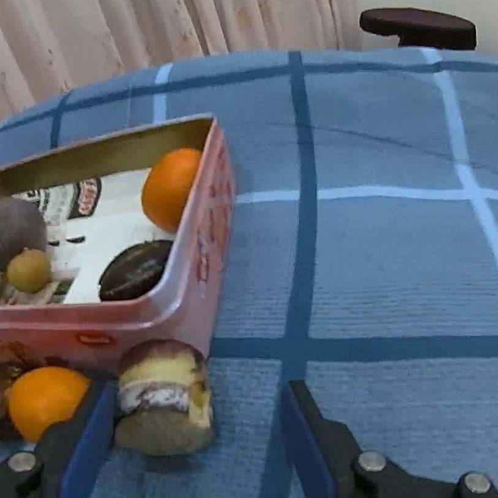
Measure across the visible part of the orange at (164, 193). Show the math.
Physical size ~ 4.4 cm
Endpoints: (154, 224), (180, 149)
Size in pixels = sqrt((180 - 154)**2 + (224 - 149)**2) = 79 px
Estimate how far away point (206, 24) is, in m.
1.119
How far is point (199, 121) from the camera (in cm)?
21.3
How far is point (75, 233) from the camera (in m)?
0.247
